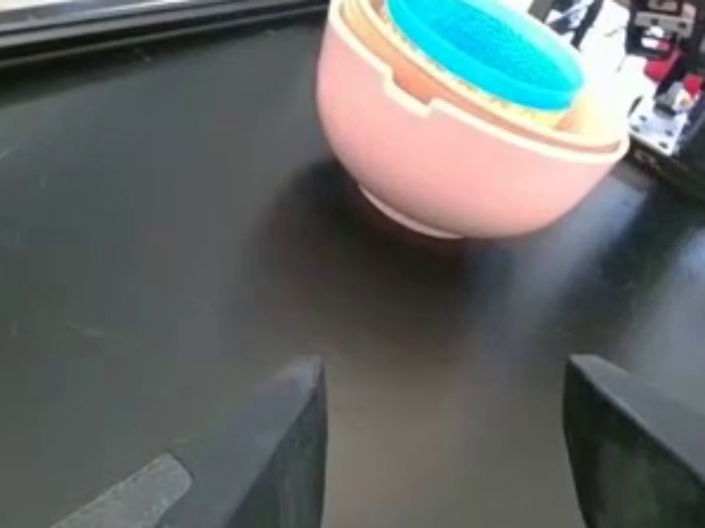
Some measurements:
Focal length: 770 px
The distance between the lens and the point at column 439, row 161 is 378 mm.
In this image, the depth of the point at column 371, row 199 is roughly 460 mm.
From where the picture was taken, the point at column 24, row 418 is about 252 mm away.
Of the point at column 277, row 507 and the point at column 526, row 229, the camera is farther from the point at column 526, row 229.
